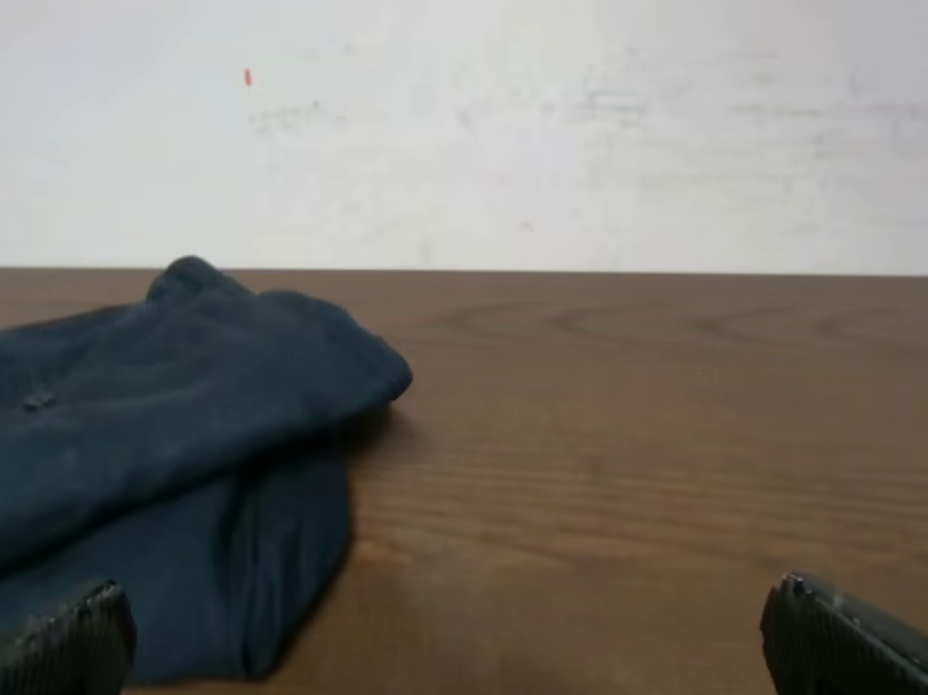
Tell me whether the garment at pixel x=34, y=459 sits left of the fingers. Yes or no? Yes
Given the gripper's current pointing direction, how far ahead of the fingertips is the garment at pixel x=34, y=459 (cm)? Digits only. 14.5
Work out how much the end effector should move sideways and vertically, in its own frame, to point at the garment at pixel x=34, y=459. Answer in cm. left: 16.0; down: 7.0
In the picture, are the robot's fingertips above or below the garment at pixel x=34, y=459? Below
